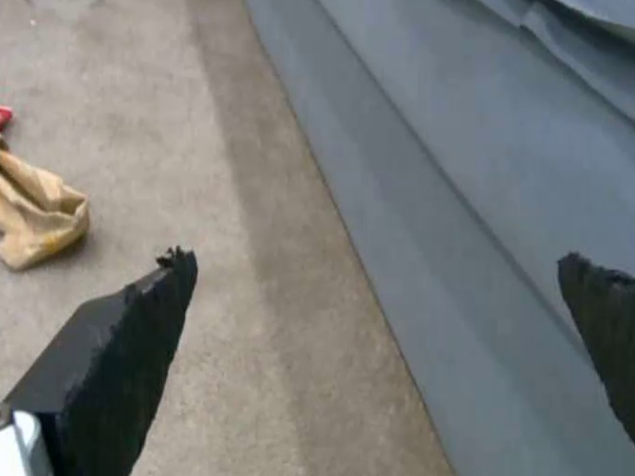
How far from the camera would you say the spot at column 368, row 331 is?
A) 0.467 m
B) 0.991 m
A) 0.467 m
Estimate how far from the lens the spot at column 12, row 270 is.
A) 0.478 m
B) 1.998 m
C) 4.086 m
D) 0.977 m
A) 0.478 m
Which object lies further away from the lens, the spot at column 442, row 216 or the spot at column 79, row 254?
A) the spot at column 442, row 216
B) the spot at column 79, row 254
B) the spot at column 79, row 254
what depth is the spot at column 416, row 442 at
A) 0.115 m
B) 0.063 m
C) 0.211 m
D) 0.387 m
D) 0.387 m
